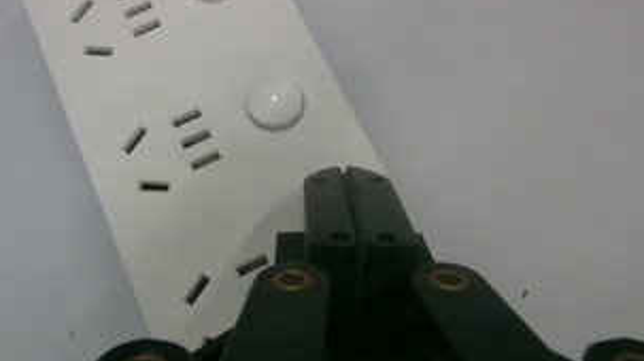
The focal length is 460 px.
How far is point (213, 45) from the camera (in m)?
0.124
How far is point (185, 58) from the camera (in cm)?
12.3
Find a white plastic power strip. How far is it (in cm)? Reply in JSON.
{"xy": [211, 115], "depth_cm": 11.9}
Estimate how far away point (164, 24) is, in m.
0.126
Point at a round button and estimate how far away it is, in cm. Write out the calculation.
Position in the image: (277, 102)
Opposite edges: (247, 102), (302, 102)
Apparent size = 302 − 247 = 55 px
Actual size ≈ 1.4 cm
Depth = focal length × actual size ÷ apparent size = 460 × 1.4 ÷ 55 = 11.7 cm
